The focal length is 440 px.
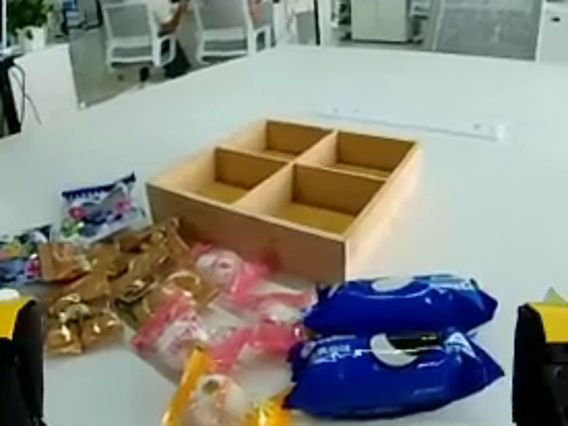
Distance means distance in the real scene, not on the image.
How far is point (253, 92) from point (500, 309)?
0.664 metres

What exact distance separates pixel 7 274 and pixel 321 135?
1.182ft

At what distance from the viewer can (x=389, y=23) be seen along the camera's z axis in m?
5.046

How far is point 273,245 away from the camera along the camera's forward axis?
336mm

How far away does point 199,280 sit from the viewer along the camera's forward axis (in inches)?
12.16

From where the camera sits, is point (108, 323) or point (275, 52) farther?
point (275, 52)

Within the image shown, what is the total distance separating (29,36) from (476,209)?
221.9 cm

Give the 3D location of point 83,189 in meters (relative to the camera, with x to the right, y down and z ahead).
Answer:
(-0.224, -0.018, 0.455)

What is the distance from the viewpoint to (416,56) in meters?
1.045

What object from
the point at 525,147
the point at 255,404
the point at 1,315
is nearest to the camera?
the point at 1,315

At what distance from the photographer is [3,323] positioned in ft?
0.277

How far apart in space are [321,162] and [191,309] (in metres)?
0.238

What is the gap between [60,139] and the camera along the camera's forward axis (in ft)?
2.115

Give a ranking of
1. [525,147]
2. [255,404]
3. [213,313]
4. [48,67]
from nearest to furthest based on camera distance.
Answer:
[255,404] < [213,313] < [525,147] < [48,67]

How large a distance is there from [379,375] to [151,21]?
356.9cm

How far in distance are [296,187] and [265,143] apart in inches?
4.98

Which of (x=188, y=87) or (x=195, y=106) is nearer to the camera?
(x=195, y=106)

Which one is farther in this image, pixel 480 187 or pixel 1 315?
pixel 480 187

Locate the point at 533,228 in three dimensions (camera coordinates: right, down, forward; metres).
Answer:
(0.229, 0.026, 0.357)

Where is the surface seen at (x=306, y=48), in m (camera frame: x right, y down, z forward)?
(0.070, -0.494, 1.250)

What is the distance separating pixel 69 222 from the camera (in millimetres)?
394

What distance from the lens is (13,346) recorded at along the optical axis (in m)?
0.078

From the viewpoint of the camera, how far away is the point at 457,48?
4.313ft
